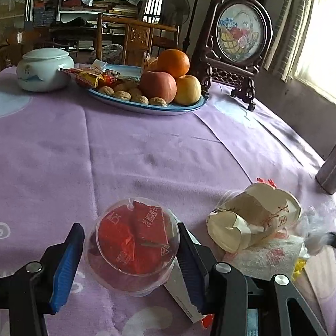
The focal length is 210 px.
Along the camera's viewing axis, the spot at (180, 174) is 10.9 in out.
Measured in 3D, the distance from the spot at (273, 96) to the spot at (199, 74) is 46.7 in.
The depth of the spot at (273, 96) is 55.7 in.
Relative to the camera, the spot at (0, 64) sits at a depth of 45.3 in.
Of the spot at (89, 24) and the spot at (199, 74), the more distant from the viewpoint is the spot at (89, 24).
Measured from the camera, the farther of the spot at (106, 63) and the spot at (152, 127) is the spot at (106, 63).
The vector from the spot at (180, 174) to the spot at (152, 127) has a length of 4.7 in.
